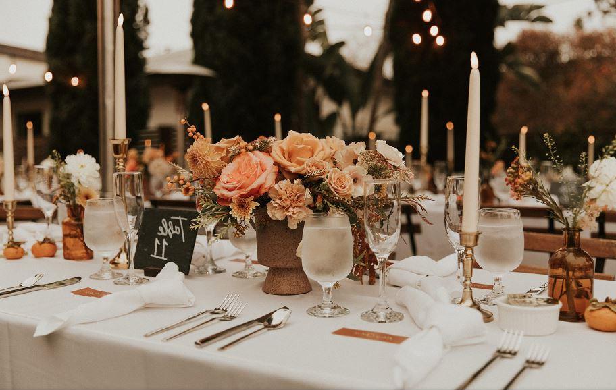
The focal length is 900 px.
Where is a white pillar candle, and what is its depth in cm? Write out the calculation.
Location: (471, 154)
Opposite edges: (469, 232), (474, 52)
Size in the image = sqrt((474 - 469)**2 + (232 - 52)**2) = 180 px
Actual size ~ 26.2 cm
Depth = focal length * actual size / size in the image = 900 * 26.2 / 180 = 131.0 cm
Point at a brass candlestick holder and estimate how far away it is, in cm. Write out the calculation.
Location: (120, 168)
Opposite edges: (120, 138), (120, 268)
Size in the image = 268 - 138 = 130 px
Actual size ~ 25.7 cm
Depth = focal length * actual size / size in the image = 900 * 25.7 / 130 = 177.9 cm
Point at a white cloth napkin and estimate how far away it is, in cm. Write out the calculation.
Location: (126, 301)
Opposite edges: (34, 331), (184, 285)
Size in the image = sqrt((184 - 34)**2 + (331 - 285)**2) = 157 px
Actual size ~ 24.3 cm
Depth = focal length * actual size / size in the image = 900 * 24.3 / 157 = 139.3 cm
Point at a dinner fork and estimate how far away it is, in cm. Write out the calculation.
Location: (211, 312)
Opposite edges: (144, 337), (239, 296)
Size in the image = sqrt((239 - 144)**2 + (337 - 296)**2) = 103 px
Actual size ~ 16.3 cm
Depth = focal length * actual size / size in the image = 900 * 16.3 / 103 = 142.4 cm
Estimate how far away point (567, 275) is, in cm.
135.7
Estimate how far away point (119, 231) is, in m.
1.670
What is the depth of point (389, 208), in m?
1.319
